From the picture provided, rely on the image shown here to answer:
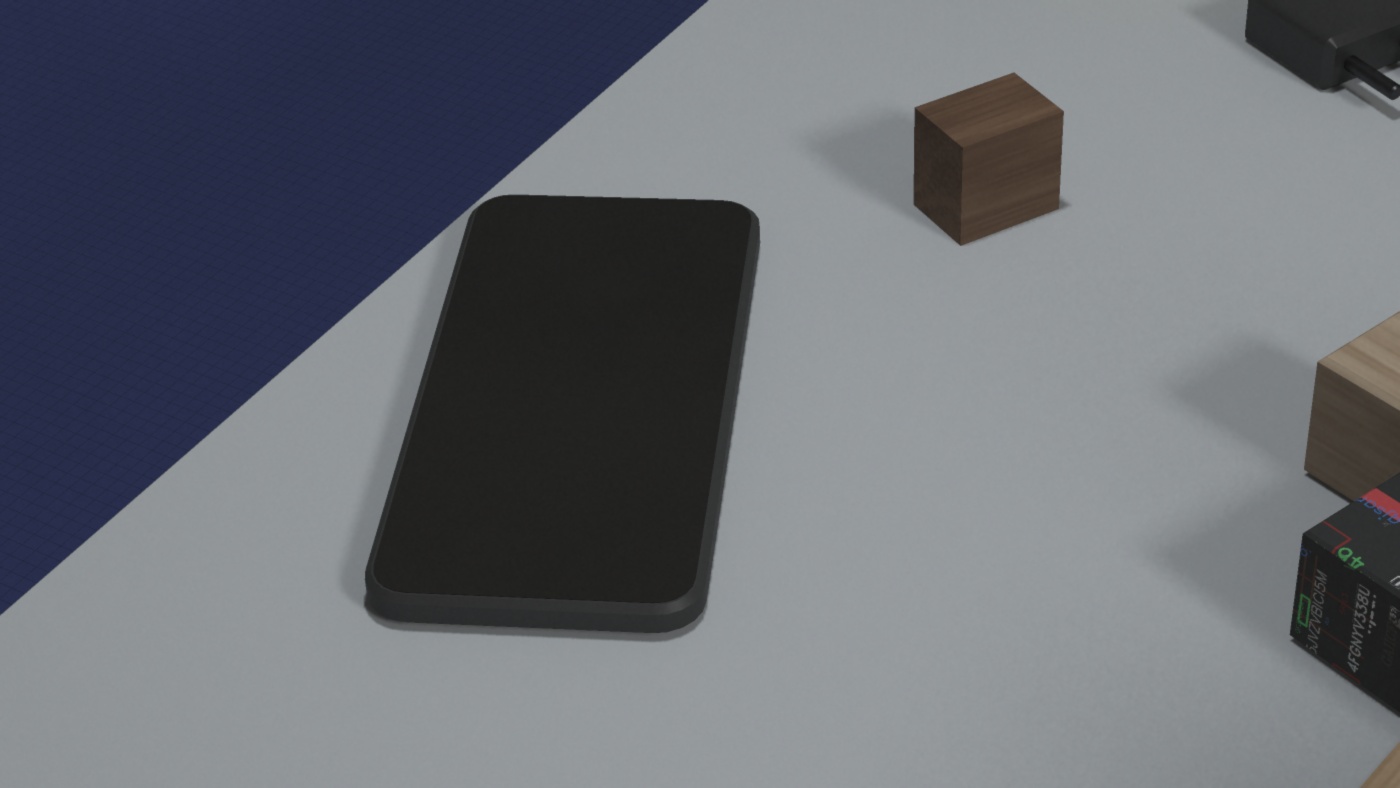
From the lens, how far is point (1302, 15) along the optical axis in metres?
0.727

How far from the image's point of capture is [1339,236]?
0.677 metres

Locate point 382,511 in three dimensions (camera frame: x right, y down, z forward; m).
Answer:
(-0.069, 0.025, 0.600)

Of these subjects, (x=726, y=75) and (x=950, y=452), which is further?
(x=726, y=75)

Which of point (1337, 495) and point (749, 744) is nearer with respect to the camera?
point (749, 744)

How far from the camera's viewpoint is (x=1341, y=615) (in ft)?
1.807

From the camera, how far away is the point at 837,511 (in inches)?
23.80

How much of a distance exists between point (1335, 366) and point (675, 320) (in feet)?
0.503

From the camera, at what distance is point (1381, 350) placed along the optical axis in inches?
23.16

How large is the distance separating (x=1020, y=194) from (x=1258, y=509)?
118 mm

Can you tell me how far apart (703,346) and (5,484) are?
1.377 m

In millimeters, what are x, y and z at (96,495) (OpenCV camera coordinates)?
(-416, 70, 1913)

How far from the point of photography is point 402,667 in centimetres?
57.2

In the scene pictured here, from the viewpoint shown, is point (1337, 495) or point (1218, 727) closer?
point (1218, 727)

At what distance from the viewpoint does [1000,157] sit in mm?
670

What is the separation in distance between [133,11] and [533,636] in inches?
76.52

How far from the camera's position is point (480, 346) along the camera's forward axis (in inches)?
25.29
